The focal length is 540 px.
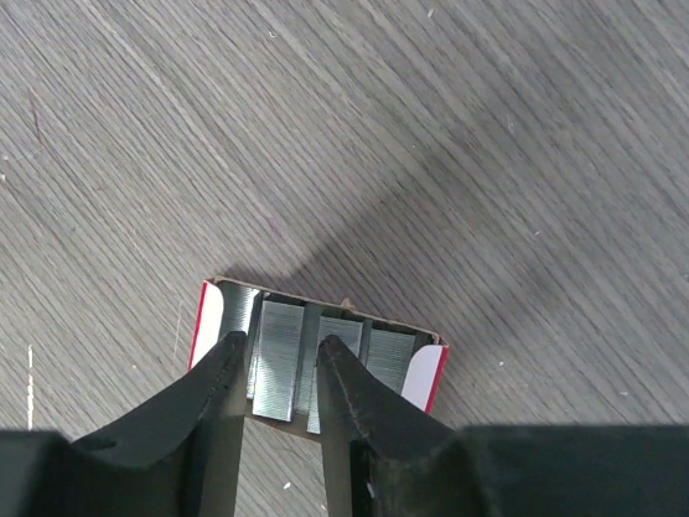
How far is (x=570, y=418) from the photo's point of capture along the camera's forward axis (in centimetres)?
15.5

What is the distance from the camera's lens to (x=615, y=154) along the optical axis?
143mm

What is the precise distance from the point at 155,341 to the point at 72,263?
38mm

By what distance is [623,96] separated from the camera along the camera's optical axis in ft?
0.462

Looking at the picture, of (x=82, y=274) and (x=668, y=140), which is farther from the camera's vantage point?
(x=82, y=274)

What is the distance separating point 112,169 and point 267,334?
0.071 meters

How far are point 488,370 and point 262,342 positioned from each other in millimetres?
65

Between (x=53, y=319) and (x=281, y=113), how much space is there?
0.104 m

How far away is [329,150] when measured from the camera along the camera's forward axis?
0.500 feet

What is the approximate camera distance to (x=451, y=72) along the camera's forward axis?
0.145m

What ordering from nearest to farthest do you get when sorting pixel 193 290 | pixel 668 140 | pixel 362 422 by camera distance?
pixel 362 422
pixel 668 140
pixel 193 290

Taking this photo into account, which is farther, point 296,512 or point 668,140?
point 296,512

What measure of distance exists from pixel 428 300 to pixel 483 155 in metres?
0.042

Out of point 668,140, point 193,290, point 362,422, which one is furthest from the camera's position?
point 193,290

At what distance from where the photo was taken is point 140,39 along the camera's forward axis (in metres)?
0.154

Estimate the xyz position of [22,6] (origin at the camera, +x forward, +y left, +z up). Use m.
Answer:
(0.158, 0.099, 0.078)

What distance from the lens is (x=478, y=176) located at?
0.148 metres

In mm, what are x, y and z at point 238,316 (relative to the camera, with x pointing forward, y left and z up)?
(153, 31, -17)

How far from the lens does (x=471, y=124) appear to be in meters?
0.146

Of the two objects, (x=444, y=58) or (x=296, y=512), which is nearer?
(x=444, y=58)

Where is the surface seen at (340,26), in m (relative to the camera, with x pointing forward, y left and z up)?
(0.147, 0.002, 0.062)

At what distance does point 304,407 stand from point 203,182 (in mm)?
73

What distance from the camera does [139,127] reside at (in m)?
0.159
